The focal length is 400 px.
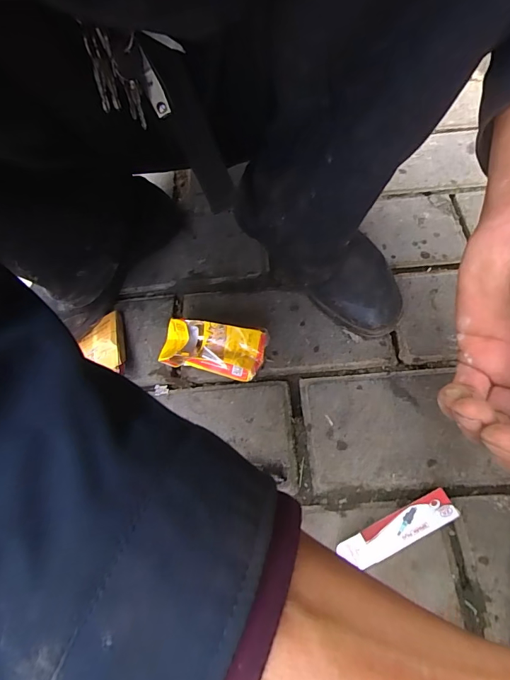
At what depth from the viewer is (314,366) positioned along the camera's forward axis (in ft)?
1.452

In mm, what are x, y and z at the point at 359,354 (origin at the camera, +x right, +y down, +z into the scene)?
(116, 15, 446)

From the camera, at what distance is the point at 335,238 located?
324mm

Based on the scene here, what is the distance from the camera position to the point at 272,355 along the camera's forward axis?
17.73 inches

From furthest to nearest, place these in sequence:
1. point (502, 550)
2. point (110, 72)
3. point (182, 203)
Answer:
point (182, 203)
point (502, 550)
point (110, 72)

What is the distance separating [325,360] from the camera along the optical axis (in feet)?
1.457

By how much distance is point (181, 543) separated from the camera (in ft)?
0.314

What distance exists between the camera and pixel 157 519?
9.8 centimetres

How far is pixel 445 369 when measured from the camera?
16.87 inches

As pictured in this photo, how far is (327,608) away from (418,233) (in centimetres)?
50.2

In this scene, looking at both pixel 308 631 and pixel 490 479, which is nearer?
pixel 308 631

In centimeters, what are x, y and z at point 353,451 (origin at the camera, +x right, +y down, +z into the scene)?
(9.6, 10.8, 39.6)

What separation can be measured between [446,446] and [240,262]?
0.312 m

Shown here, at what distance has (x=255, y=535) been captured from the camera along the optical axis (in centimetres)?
10.3

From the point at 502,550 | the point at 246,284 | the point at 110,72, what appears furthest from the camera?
the point at 246,284

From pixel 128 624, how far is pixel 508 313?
0.699ft

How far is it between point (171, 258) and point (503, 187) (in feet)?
1.300

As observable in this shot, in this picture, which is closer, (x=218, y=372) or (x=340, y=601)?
(x=340, y=601)

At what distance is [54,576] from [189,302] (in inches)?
16.43

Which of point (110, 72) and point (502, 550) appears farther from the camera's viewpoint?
point (502, 550)

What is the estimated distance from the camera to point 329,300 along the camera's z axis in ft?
1.462

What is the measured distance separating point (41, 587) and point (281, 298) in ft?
1.372

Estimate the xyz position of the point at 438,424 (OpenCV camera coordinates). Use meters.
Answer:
(0.182, 0.083, 0.401)
